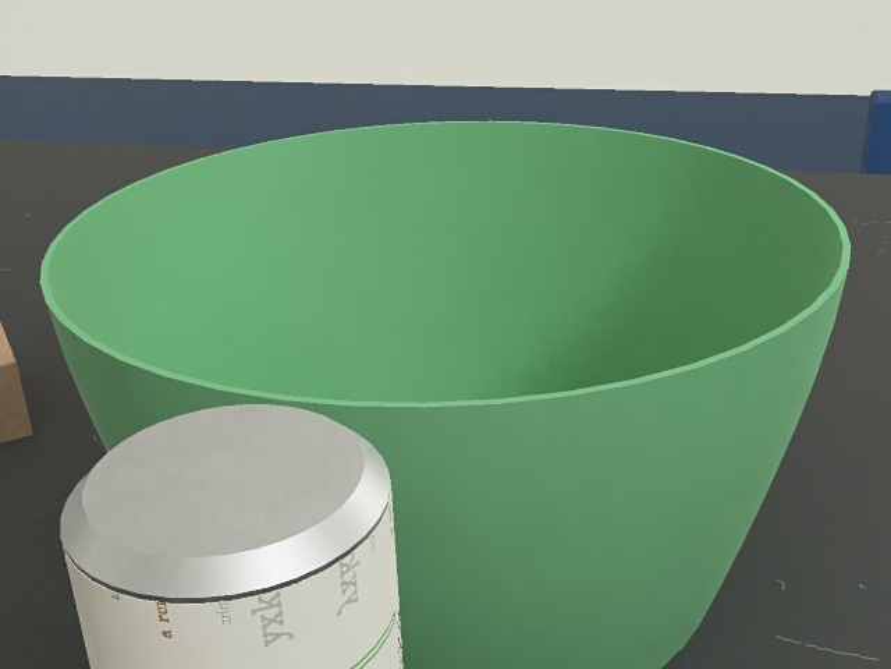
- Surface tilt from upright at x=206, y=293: 12°
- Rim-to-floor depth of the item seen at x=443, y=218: 5 inches
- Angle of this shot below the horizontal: 25°
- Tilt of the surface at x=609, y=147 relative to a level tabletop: 84°
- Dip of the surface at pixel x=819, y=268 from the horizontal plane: 83°
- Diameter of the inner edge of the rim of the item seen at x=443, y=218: 9 inches
